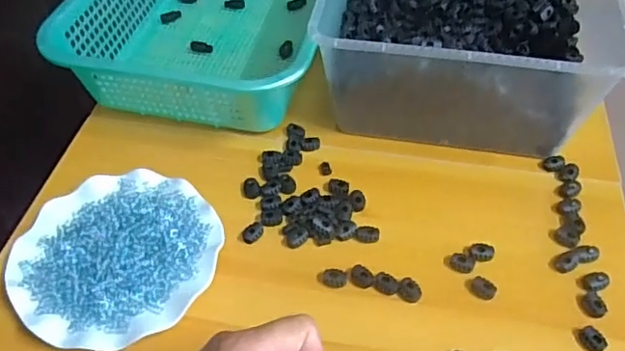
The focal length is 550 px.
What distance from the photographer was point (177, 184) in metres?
0.550

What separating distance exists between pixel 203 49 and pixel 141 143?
0.162m

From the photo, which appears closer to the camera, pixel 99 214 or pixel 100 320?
pixel 100 320

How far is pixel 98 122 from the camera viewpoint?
0.637 m

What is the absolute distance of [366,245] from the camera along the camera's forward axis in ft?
1.731

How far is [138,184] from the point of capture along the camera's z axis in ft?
1.808

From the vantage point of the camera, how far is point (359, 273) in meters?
0.503

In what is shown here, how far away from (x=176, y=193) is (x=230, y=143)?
0.103 m

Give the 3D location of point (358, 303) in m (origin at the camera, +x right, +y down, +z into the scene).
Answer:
(0.041, 0.115, 0.492)

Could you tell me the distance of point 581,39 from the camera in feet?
1.986

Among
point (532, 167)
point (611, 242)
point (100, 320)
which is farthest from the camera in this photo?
point (532, 167)

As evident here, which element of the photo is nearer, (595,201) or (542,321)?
(542,321)

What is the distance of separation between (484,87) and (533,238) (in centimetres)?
15.4

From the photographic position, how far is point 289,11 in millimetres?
760

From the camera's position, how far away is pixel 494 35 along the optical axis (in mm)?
626

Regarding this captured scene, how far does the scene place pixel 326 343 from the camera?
47.5 cm

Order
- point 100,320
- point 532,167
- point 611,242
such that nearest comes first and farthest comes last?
point 100,320 < point 611,242 < point 532,167

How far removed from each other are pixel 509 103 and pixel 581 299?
19.2cm

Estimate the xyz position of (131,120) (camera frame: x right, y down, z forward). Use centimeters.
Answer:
(-21.3, -6.5, 64.5)

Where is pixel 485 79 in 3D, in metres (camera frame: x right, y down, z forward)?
(0.170, -0.094, 0.540)

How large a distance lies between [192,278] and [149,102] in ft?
0.742

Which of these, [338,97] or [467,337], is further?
[338,97]

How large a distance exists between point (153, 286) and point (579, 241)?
0.396 m
